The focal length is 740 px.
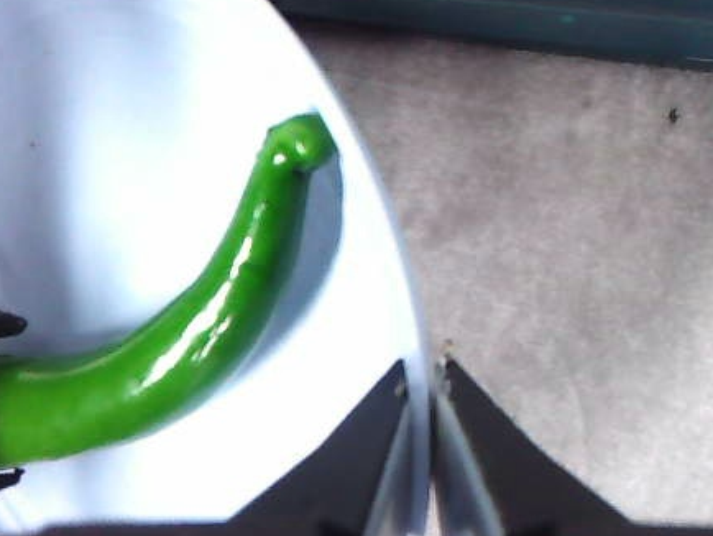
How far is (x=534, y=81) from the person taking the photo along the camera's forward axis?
0.212m

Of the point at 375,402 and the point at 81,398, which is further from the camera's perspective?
the point at 81,398

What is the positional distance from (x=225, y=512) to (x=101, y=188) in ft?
0.267

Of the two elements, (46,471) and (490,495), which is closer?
(490,495)

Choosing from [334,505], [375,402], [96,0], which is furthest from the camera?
[96,0]

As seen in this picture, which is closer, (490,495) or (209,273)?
(490,495)

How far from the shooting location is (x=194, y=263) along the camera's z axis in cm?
17.4

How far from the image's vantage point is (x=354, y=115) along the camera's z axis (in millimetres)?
245

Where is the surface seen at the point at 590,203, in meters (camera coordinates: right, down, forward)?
(0.066, -0.018, 0.204)

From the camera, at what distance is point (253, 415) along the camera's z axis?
170mm

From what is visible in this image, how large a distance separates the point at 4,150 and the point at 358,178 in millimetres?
118

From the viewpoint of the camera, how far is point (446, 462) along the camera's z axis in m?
0.109

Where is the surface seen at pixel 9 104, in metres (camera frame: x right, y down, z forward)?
(-0.083, -0.040, 0.186)

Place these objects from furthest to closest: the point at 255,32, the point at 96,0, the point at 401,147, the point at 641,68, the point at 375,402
the point at 401,147
the point at 641,68
the point at 96,0
the point at 255,32
the point at 375,402

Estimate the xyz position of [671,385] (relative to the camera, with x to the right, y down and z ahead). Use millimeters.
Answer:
(85, 32, 195)

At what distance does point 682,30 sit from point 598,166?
0.136ft

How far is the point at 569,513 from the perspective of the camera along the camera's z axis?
0.265 feet

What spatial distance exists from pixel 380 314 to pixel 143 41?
0.079m

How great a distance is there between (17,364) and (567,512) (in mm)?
144

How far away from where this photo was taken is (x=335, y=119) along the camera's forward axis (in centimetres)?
11.6

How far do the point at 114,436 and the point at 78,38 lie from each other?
8.8 cm

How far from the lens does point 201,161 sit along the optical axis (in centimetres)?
16.7

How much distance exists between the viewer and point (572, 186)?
207 millimetres
